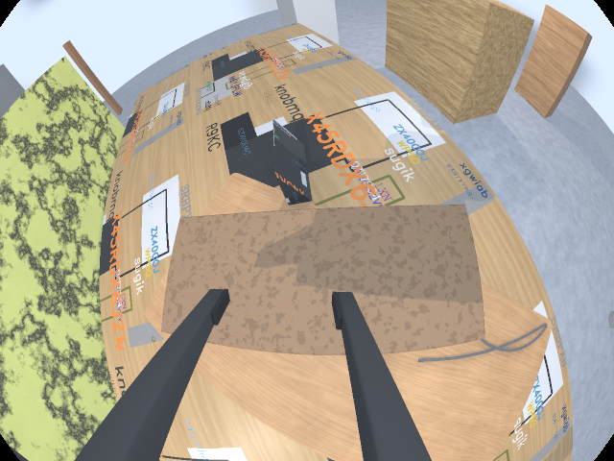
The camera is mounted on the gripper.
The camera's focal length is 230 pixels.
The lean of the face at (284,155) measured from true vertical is 26°.
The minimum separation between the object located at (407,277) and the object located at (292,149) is 8 cm.
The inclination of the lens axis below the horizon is 65°.
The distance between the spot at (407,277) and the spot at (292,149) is 22 cm.
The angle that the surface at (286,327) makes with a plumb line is 90°.
